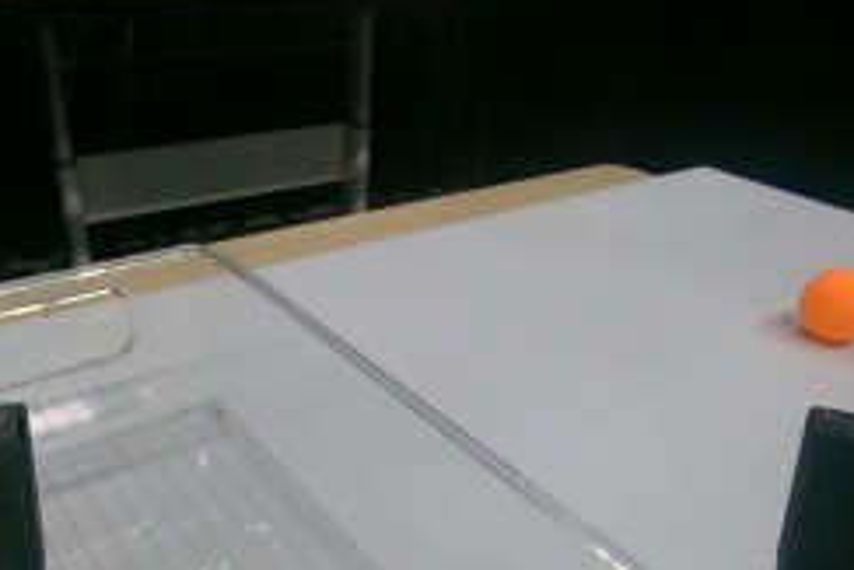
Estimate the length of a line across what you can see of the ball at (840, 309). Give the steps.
Physical size ≈ 4.0 cm
Opposite edges: (840, 271), (840, 344)
Apparent size = 344 - 271 = 73 px
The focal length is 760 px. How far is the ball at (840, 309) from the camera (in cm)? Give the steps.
Distance from the camera = focal length × physical size / apparent size = 760 × 4.0 / 73 = 41.6 cm
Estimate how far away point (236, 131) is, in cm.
183.2
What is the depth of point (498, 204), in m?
0.660
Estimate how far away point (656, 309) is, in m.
0.457
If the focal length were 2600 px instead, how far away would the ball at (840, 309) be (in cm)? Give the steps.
Distance from the camera = focal length × physical size / apparent size = 2600 × 4.0 / 73 = 142.5 cm
